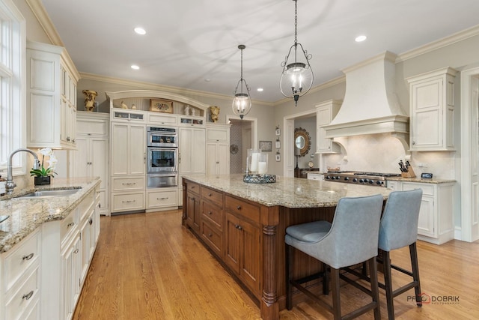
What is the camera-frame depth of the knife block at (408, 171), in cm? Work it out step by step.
Edge pixels: (401, 174), (415, 174)
Real size parallel to the image plane ≈ 22.9 cm
Apparent size = 415 - 401 = 14 px
Focal length ≈ 230 px
Distance from the camera = focal length · real size / apparent size = 230 · 22.9 / 14 = 376.2 cm
